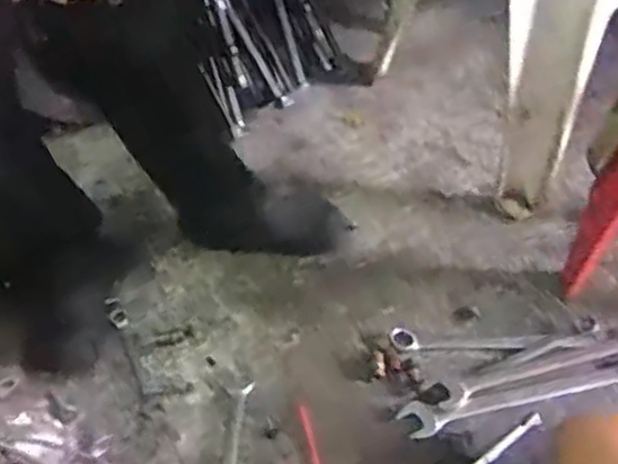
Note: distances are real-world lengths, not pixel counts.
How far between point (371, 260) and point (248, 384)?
313mm

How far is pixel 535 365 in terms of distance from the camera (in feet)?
3.75

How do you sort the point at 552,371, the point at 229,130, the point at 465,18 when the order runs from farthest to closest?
the point at 465,18
the point at 229,130
the point at 552,371

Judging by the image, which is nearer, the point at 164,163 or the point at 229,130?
the point at 164,163

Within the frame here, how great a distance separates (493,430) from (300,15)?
91.9cm

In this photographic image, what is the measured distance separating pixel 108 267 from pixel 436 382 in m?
0.57

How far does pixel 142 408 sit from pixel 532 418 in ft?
1.82

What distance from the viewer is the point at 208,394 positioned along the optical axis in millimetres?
1134

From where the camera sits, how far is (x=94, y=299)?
1229 millimetres

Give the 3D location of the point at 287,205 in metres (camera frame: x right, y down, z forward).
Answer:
(-0.038, -0.046, 1.312)

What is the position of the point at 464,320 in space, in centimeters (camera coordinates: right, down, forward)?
(25.0, 14.3, 122.5)

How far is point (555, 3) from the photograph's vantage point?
114.2 centimetres

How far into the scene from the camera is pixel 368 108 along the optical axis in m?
1.62

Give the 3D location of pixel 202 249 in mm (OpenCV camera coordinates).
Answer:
(-188, 31, 1341)

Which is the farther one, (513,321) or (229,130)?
(229,130)

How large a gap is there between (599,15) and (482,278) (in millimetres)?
450

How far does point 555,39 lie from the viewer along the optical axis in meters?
1.17

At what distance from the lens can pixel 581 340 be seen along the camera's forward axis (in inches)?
45.78

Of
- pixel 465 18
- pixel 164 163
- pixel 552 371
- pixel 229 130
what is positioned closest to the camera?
pixel 552 371

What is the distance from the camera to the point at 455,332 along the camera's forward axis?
1.21 m

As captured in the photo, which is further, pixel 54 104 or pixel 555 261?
pixel 54 104

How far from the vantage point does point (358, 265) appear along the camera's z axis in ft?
4.28

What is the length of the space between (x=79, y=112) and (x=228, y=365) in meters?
0.66
